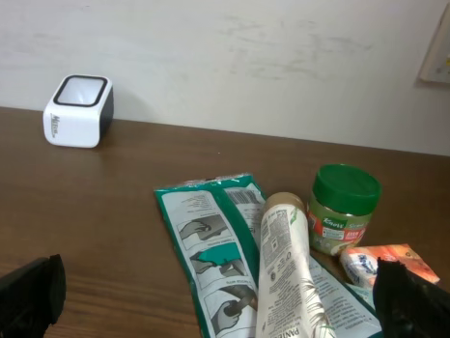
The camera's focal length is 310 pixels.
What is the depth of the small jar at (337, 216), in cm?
33.8
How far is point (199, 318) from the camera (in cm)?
26.5
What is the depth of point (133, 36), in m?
0.558
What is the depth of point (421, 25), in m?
0.508
